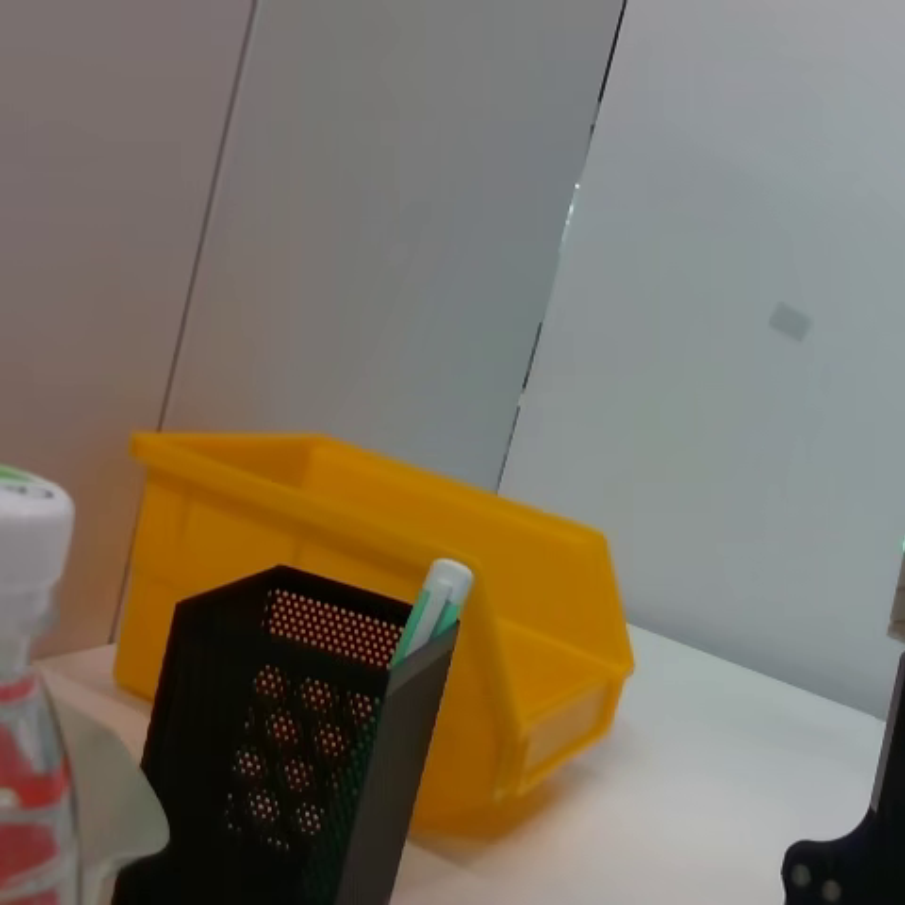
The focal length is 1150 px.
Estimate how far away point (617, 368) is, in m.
0.924
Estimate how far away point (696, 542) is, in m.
0.910
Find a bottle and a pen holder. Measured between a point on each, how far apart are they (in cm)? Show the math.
Bottle: pixel (40, 849), depth ≈ 17.9 cm
Pen holder: pixel (287, 736), depth ≈ 34.9 cm
Gap across the image ≈ 2.5 cm
Depth gap = 34.9 - 17.9 = 17.0 cm
Total distance = sqrt(gap across the image^2 + depth gap^2) = sqrt(2.5^2 + 17.0^2) = 17.2 cm
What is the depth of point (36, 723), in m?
0.182
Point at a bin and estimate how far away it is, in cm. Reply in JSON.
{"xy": [236, 504], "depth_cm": 50.3}
